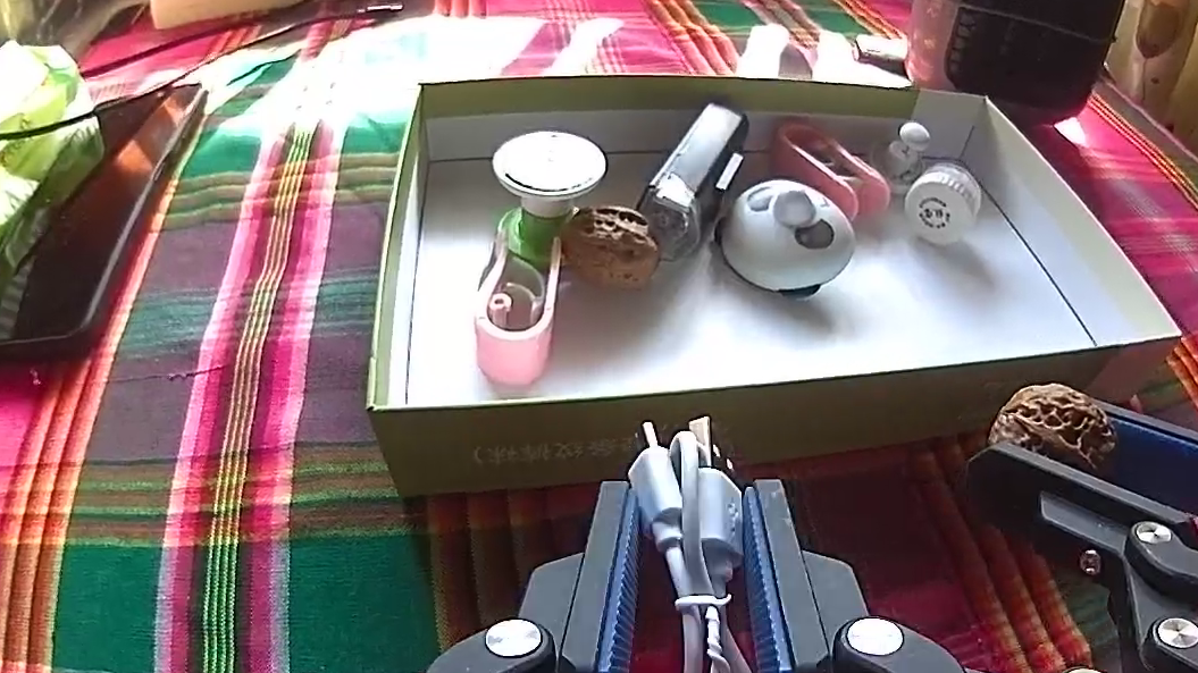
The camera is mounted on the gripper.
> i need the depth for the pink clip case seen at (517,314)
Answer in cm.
18.8 cm
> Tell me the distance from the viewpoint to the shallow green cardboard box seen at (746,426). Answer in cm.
16.2 cm
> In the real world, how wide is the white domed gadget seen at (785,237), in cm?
4.3 cm
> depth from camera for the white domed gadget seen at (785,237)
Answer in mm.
218 mm
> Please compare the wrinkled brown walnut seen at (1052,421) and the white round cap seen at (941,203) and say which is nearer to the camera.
the wrinkled brown walnut
